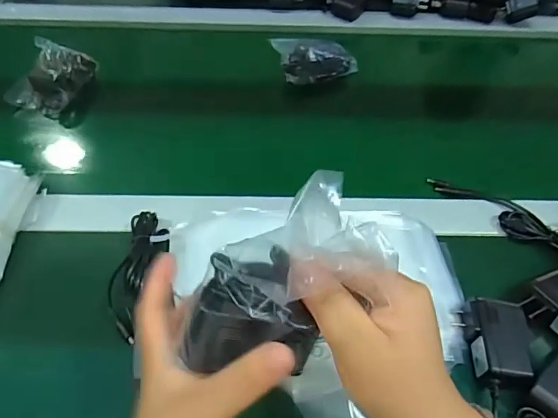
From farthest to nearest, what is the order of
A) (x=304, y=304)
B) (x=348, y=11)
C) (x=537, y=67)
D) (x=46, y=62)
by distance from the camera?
(x=537, y=67)
(x=348, y=11)
(x=46, y=62)
(x=304, y=304)

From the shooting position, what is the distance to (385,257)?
215 millimetres

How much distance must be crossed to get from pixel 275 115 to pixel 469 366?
419 millimetres

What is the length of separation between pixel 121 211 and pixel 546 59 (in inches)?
32.94

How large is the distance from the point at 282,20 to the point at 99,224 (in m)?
0.517

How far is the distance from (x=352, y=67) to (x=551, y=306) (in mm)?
443

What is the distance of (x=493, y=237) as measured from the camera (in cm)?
48.2

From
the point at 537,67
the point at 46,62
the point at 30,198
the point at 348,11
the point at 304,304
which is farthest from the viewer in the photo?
the point at 537,67

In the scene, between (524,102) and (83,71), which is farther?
(524,102)

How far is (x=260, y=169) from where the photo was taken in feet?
2.103

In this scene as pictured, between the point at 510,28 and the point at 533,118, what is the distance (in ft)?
0.737

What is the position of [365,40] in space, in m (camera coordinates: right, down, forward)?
(0.180, -0.349, 0.941)

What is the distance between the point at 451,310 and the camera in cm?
40.1

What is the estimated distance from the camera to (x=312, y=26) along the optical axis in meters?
0.804

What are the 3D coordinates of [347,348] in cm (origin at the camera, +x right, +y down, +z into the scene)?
(3.4, 6.9, 22.3)

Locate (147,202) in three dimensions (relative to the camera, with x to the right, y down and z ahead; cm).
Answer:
(-15.0, -0.7, 50.8)

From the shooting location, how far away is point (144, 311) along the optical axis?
268mm

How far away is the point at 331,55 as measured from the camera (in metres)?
0.672

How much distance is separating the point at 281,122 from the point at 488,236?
31.8 cm

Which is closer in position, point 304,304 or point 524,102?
point 304,304

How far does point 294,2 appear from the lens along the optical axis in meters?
0.810

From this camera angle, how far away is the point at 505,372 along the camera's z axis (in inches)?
13.67

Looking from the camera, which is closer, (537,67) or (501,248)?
(501,248)
